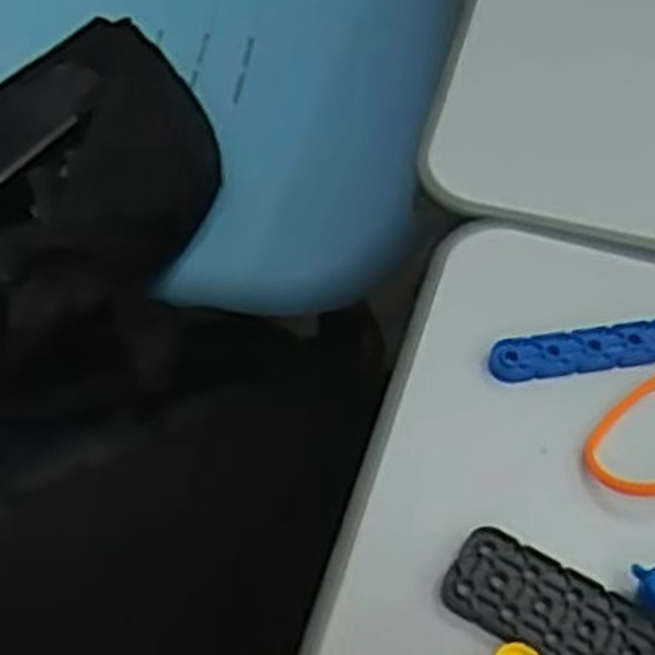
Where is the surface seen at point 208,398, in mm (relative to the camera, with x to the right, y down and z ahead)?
(-78, 46, 726)

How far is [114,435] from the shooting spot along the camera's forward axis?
28.90 inches

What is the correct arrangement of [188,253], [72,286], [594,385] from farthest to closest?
[188,253] → [72,286] → [594,385]

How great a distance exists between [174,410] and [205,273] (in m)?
0.10

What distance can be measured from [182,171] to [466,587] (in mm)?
493

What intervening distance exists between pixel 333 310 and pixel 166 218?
0.12 meters

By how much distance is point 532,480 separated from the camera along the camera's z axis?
1.018ft

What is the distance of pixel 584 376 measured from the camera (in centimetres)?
33.0

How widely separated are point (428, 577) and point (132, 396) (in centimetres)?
45.5

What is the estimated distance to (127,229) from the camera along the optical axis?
26.41 inches

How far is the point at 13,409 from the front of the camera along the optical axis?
72.8 centimetres

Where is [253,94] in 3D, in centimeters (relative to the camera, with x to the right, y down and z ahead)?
(-5.7, -17.9, 86.6)

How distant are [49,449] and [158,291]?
12.8 centimetres

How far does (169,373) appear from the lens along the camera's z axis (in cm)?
71.7

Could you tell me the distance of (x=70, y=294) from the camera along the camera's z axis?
65.9 cm

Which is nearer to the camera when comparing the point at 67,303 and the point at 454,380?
the point at 454,380

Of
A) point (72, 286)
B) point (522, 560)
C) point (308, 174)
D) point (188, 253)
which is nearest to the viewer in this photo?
point (522, 560)

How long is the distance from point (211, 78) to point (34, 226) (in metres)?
0.25

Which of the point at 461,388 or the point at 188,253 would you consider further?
the point at 188,253

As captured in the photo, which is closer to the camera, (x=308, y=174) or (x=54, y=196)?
(x=54, y=196)

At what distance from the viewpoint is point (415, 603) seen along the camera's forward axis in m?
0.29

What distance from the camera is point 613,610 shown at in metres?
0.28

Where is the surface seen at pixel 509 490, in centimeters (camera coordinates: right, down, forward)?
(5.1, 4.6, 30.7)
